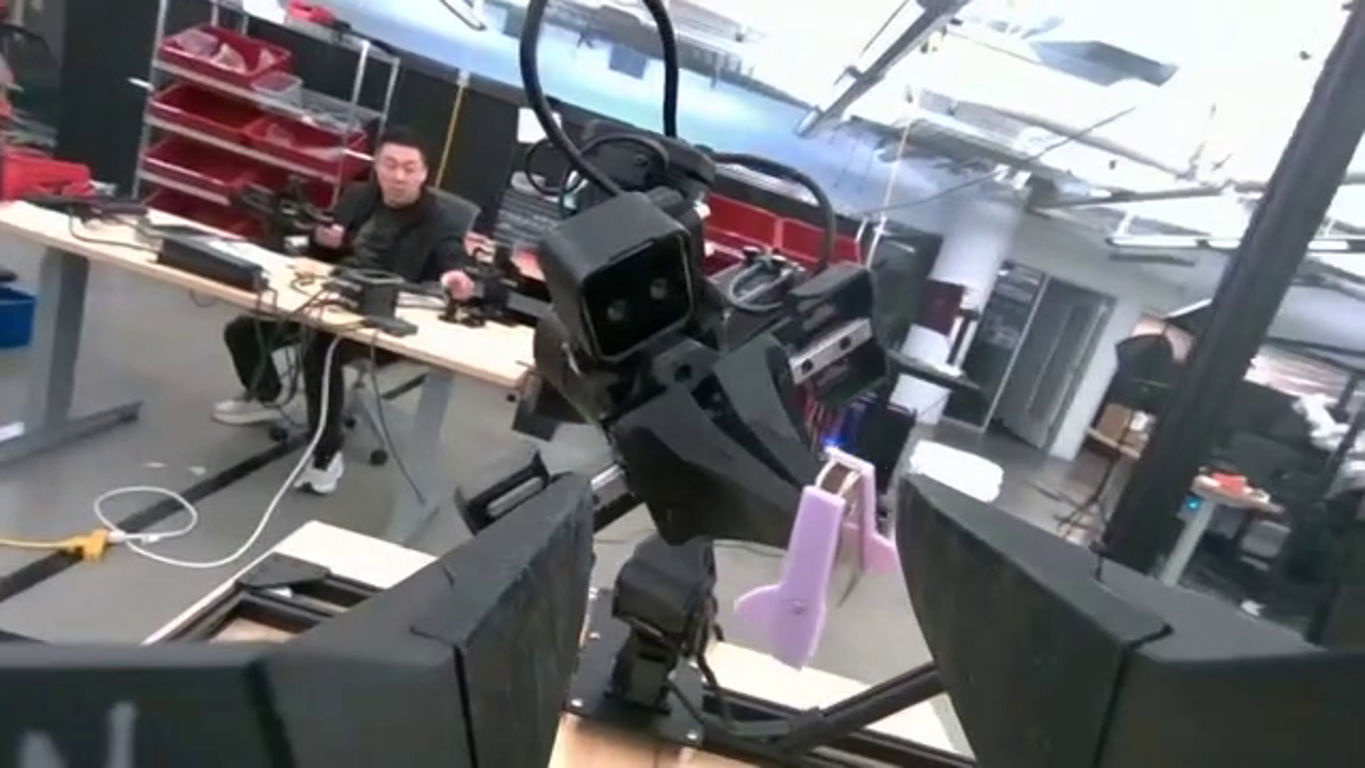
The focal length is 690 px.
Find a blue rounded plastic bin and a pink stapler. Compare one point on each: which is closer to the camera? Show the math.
Blue rounded plastic bin: at (15, 301), depth: about 268.5 cm
Pink stapler: at (837, 513), depth: about 16.0 cm
Depths: 16.0 < 268.5
Answer: pink stapler
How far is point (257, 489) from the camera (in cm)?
241.7
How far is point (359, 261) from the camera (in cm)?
242.2
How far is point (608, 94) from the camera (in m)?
4.858
